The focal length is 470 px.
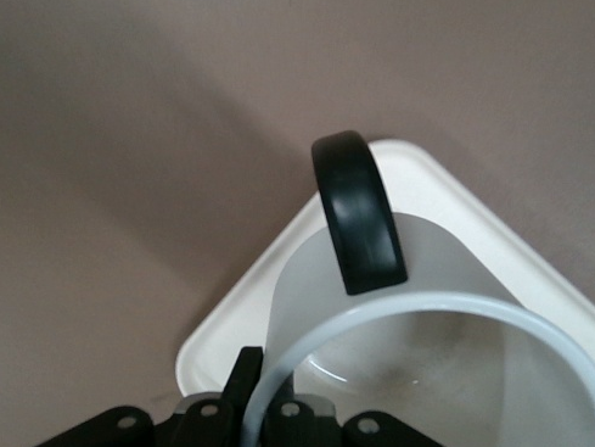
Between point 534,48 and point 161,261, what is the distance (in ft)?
0.866

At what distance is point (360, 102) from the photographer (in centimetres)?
28.5

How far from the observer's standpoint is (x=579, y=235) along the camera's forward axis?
0.970 ft

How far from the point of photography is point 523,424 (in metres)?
0.151

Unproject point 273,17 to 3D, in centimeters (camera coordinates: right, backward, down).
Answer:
(-1.5, -27.7, -12.2)

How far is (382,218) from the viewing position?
11.2 cm

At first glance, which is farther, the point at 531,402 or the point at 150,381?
the point at 150,381

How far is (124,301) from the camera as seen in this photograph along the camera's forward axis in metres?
0.312

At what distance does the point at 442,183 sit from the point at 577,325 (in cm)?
13.0

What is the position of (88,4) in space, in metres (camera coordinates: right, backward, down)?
(-0.126, -0.278, -0.132)

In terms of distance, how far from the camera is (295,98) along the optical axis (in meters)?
0.285

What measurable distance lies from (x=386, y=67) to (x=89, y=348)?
0.267 m

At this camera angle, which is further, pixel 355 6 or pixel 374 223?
pixel 355 6

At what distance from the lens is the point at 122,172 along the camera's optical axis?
0.296 metres

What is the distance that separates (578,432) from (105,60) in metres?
0.293

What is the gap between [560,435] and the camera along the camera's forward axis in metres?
0.134

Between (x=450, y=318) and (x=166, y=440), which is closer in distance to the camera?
(x=166, y=440)

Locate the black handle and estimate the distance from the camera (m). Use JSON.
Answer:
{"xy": [358, 211], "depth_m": 0.112}
